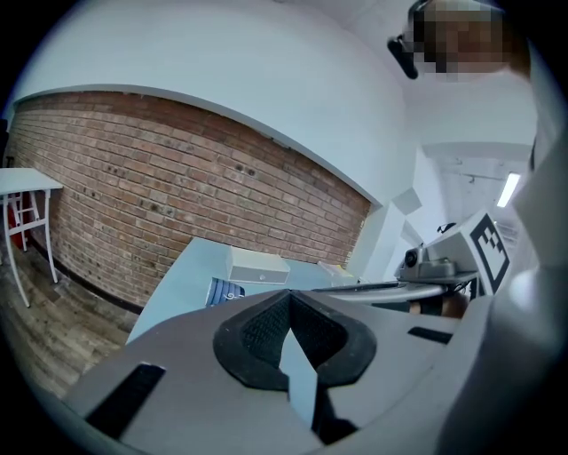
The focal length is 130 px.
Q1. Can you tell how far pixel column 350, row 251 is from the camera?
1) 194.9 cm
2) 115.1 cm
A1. 2

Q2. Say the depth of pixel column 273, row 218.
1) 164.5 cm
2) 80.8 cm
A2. 2

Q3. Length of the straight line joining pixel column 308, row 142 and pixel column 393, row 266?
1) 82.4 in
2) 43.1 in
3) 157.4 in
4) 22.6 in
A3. 1

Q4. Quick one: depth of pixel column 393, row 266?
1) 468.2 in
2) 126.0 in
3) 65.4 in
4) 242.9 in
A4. 3

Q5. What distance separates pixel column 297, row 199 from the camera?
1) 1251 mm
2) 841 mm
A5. 2

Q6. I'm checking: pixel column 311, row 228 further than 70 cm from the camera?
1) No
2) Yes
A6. 2

